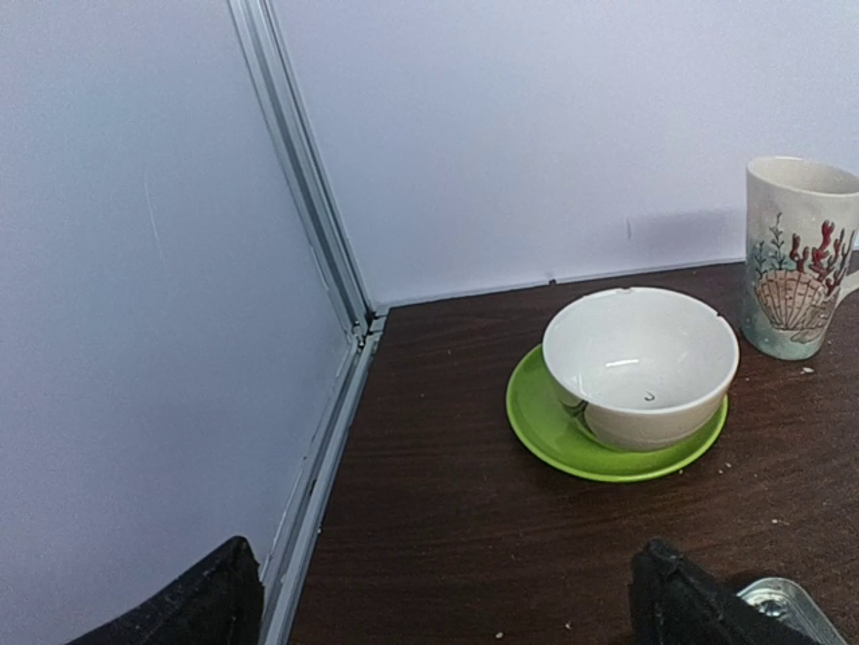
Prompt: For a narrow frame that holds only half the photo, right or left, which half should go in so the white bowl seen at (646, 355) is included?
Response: right

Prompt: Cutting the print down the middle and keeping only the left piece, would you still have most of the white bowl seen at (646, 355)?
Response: no

